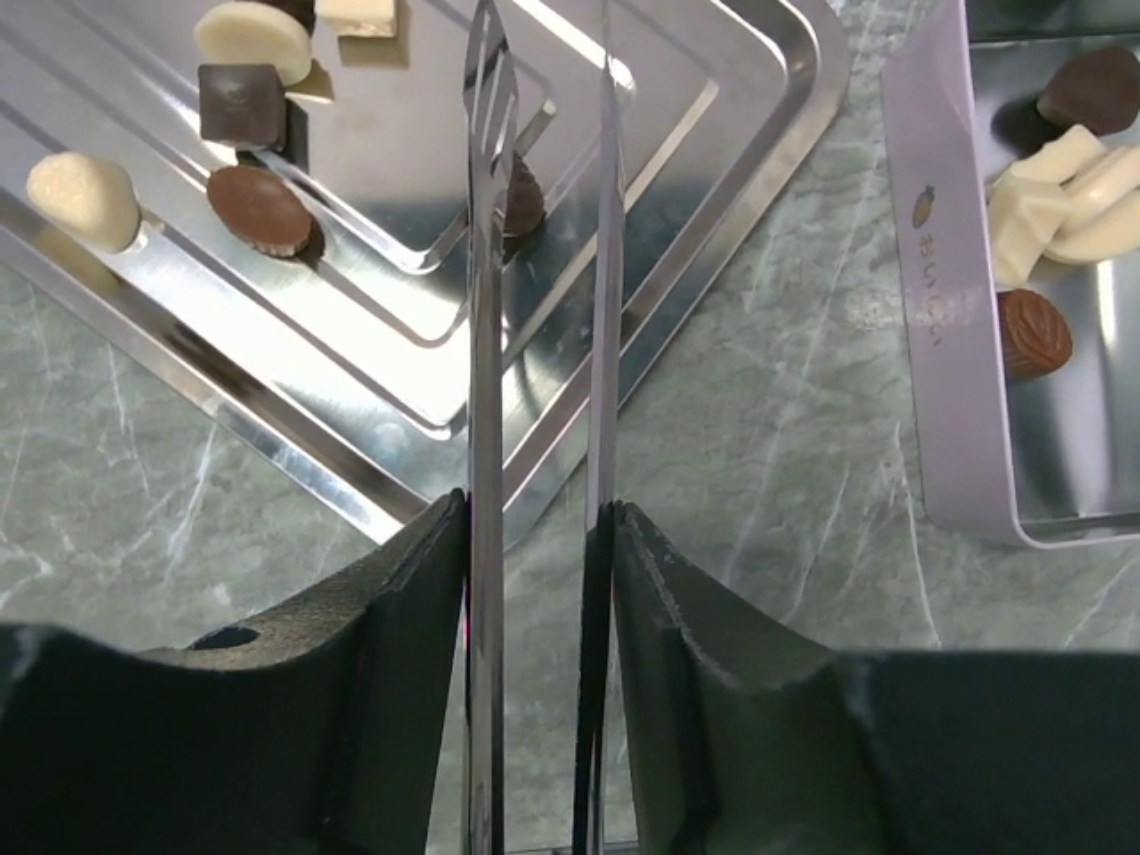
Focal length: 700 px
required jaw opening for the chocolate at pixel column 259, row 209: 2.4 cm
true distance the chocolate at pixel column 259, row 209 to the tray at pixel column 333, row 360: 5.7 cm
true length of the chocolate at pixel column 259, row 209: 3.8 cm
